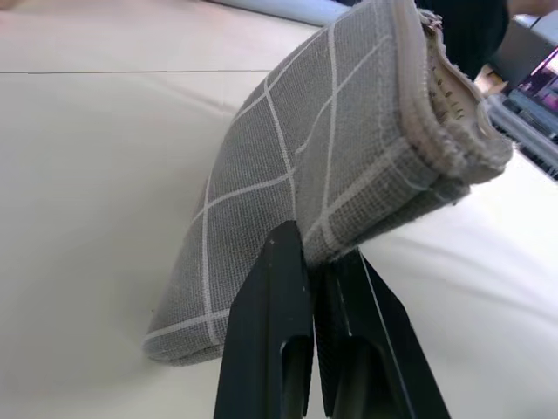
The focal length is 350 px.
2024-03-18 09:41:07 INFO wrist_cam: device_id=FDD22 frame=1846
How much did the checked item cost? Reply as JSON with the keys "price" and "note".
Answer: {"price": null, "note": "The photo can't show what it cost."}
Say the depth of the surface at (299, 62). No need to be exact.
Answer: ~13 centimeters.
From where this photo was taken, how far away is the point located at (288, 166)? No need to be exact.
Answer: ~12 centimeters.
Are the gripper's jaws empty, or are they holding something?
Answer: They are holding something, a piece of checked cloth pinched between their tips.
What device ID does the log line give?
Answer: The log line gives the device ID as FDD22.
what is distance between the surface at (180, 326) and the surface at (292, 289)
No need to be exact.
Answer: ~6 centimeters.
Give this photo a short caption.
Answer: Gripper holding a grey checked pouch
